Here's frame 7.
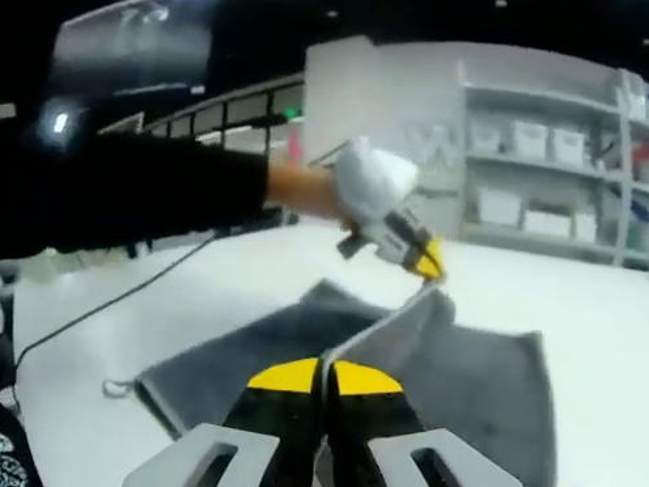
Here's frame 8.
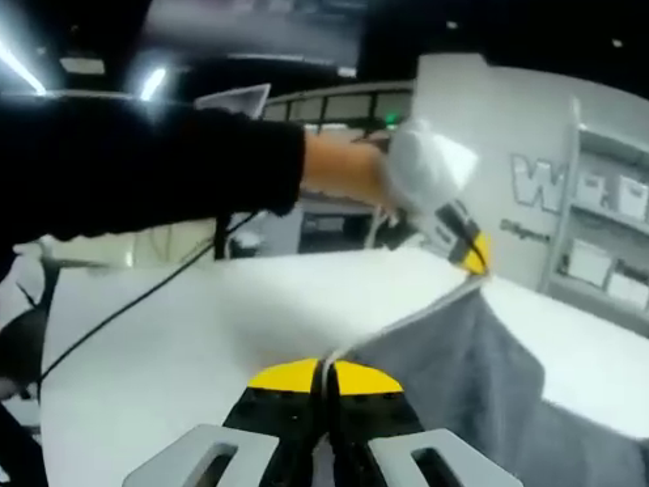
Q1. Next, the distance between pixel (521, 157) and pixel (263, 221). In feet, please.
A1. Close to 8.2 feet.

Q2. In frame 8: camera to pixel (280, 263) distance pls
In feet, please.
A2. Looks like 2.1 feet.

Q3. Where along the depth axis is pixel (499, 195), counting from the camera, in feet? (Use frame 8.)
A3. I'd say 7.3 feet.

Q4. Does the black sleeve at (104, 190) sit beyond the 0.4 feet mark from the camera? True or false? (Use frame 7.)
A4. true

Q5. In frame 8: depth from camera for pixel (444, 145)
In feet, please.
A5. That's 0.7 feet.

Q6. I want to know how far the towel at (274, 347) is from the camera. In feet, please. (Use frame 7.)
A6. 1.0 feet.

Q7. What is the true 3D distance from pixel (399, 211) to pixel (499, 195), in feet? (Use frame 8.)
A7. Close to 8.3 feet.

